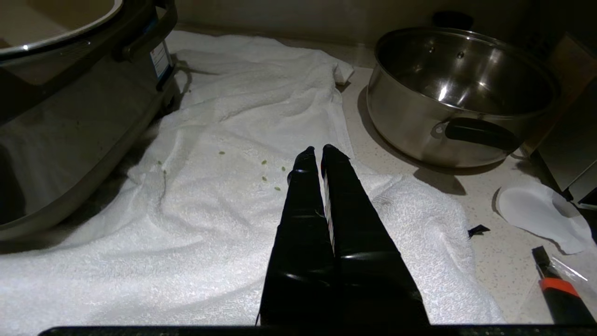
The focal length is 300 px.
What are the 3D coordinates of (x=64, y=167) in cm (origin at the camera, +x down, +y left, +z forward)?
(-0.1, 21.9, 27.6)

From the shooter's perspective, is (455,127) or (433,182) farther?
(433,182)

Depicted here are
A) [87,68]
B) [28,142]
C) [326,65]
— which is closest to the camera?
[28,142]

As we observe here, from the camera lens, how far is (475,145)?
0.384 metres

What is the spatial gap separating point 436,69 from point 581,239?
0.327m

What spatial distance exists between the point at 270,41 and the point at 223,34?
106 mm

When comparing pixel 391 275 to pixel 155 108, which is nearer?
pixel 391 275

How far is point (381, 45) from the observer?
1.490ft

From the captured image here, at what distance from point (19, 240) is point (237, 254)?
21.8 cm

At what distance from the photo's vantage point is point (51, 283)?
29.0 centimetres

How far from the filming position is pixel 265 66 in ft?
1.819

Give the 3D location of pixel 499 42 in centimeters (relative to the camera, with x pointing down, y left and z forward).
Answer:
(-21.1, -33.2, 49.0)

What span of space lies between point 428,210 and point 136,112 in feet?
1.155

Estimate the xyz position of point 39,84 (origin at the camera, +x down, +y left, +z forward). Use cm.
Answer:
(-6.8, 20.9, 23.9)

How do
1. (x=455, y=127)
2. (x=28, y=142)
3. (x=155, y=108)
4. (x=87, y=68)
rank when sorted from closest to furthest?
1. (x=28, y=142)
2. (x=87, y=68)
3. (x=455, y=127)
4. (x=155, y=108)

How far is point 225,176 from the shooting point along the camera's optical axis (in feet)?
1.283

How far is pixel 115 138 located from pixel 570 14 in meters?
0.641

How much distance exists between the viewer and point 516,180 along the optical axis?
0.437 m

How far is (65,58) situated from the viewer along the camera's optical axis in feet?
0.891

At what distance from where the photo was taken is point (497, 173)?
0.451 meters

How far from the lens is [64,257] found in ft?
0.992

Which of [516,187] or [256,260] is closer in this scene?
[256,260]

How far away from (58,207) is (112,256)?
0.227 feet
